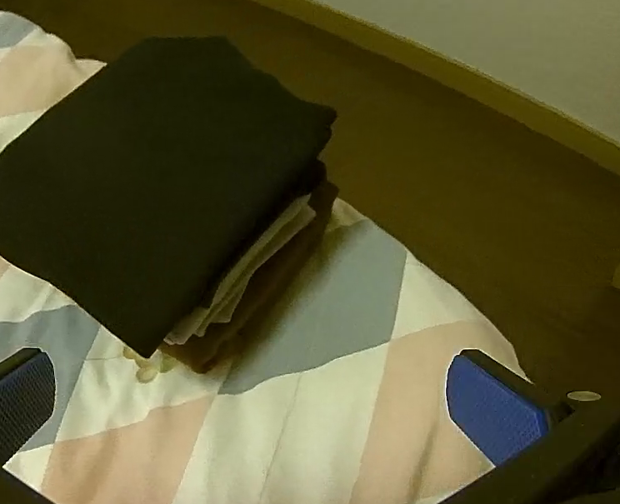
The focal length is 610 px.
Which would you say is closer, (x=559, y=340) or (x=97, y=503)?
(x=97, y=503)

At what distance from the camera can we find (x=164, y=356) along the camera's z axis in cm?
47.1

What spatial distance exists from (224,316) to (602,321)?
90.9cm

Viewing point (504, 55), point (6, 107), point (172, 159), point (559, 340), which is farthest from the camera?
point (504, 55)

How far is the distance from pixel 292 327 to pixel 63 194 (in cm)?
20.1

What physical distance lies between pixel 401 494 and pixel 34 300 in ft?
1.126

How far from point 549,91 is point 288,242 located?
1.033 m

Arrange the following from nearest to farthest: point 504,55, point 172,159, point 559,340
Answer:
point 172,159 < point 559,340 < point 504,55

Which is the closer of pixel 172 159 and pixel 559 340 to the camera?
pixel 172 159

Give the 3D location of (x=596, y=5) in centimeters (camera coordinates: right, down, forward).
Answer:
(56.7, -46.4, 105.7)

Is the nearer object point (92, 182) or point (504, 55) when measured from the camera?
point (92, 182)

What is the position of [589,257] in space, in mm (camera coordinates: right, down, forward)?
(566, 18, 1177)

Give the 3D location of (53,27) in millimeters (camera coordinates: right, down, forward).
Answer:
(-748, -662, 1649)

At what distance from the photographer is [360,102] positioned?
4.760ft

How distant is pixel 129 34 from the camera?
161.0cm

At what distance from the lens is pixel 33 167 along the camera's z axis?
1.487 feet

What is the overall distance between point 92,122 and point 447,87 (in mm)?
1140

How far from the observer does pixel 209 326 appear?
0.447m

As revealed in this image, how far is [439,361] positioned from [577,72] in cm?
100.1

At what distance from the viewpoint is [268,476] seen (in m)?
0.401

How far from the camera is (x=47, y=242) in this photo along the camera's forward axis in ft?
1.365

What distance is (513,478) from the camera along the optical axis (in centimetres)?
7.1

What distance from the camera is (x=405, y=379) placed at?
0.439 m
